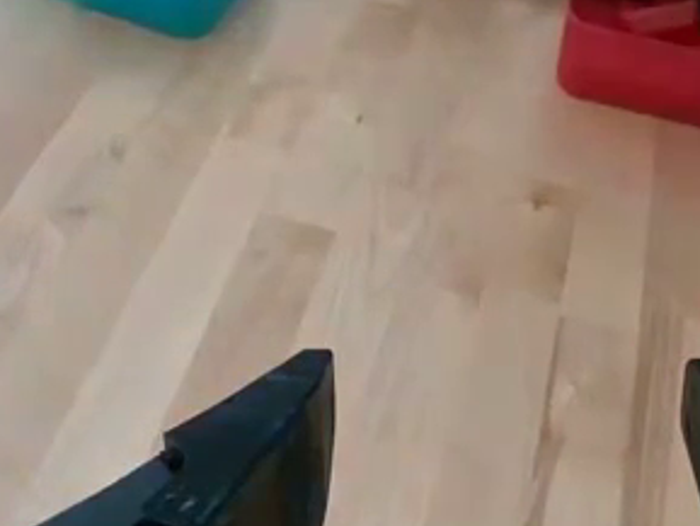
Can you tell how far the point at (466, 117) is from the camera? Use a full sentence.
The z-distance from the camera to the point at (466, 117) is 54.3 cm.
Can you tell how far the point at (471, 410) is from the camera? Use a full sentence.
The z-distance from the camera to the point at (471, 410) is 42.0 cm.
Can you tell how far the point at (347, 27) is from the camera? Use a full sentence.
The z-distance from the camera to the point at (347, 27) is 59.2 cm.
